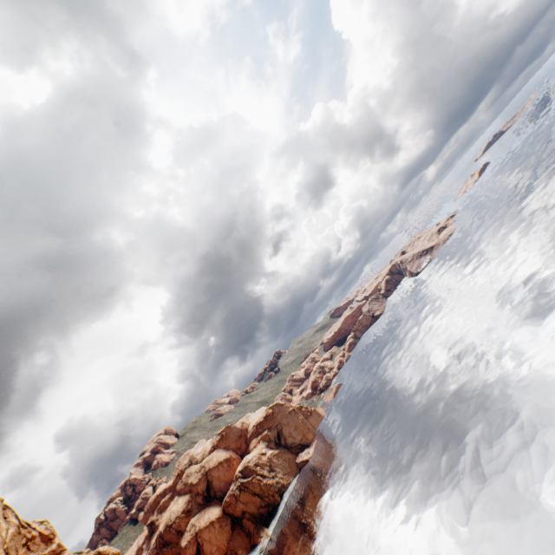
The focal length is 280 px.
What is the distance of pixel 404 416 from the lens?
59.7 metres

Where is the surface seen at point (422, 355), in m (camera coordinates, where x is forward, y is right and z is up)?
(72.56, 37.98, -20.29)

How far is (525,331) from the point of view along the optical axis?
4559 centimetres

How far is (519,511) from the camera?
28.5 metres

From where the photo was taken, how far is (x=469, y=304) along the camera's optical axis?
69.3 meters

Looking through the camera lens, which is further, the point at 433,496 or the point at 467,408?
the point at 467,408

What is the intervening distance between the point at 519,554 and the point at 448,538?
8.88m

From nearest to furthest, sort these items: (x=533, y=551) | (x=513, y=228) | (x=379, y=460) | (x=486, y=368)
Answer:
(x=533, y=551) → (x=486, y=368) → (x=379, y=460) → (x=513, y=228)

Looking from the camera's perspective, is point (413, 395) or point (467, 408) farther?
point (413, 395)

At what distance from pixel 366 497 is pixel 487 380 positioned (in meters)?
30.8

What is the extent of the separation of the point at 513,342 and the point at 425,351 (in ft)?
90.7

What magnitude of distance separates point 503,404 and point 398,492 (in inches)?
864

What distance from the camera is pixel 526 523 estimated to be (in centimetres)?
2719

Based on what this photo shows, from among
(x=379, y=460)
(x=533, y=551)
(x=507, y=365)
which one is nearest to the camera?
(x=533, y=551)

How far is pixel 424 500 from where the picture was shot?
3975 centimetres

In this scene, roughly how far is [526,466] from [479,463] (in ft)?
21.3

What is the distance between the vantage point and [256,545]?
77.7 m

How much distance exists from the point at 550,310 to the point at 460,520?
1332 inches

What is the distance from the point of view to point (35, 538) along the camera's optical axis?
3334 centimetres

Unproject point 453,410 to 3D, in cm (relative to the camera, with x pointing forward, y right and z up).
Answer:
(4766, 3016, -2286)

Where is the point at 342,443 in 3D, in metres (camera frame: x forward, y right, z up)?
(77.56, 18.30, -46.42)

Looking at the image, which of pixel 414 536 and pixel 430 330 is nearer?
pixel 414 536

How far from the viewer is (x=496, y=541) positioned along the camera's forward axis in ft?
93.1
